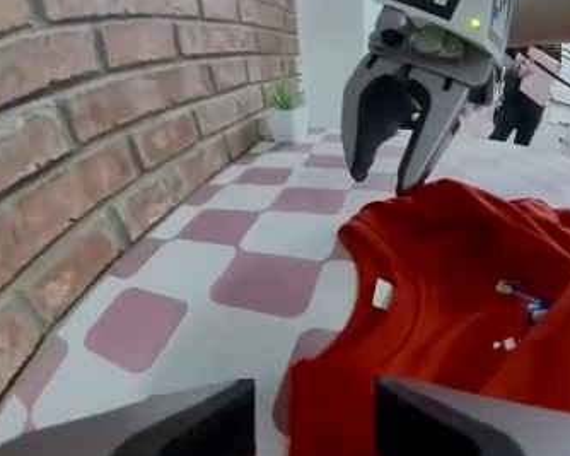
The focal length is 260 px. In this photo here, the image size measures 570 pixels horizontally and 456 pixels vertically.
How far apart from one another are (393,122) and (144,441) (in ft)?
0.908

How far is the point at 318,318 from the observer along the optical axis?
0.172 m

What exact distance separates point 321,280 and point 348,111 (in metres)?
0.152

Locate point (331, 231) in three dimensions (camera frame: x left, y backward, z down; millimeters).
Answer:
(-47, -255, 3)

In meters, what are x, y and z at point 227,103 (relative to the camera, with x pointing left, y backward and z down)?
(0.101, -0.431, -0.216)

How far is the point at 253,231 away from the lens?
0.273 m

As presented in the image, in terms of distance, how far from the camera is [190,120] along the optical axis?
353 mm

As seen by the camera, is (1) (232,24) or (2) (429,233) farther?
(1) (232,24)

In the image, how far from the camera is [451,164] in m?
0.372

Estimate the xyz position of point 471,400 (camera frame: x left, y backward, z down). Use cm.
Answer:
(-5.1, -5.1, 4.8)

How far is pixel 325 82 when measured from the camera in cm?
75.6

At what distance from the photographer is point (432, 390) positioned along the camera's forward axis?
6.5cm

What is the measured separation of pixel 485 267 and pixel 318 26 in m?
0.807

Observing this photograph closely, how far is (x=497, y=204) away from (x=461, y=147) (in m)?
0.361

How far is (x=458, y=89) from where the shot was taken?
0.155m

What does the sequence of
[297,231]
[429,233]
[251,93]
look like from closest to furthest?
1. [429,233]
2. [297,231]
3. [251,93]

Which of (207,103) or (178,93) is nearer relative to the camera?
(178,93)

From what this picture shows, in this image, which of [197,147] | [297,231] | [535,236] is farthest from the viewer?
[197,147]

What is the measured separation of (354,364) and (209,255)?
0.567 feet

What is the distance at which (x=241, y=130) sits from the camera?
1.581 feet

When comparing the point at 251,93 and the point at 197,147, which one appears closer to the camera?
the point at 197,147

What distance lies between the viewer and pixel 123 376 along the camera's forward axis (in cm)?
14.9

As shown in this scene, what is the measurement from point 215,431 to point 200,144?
384 mm
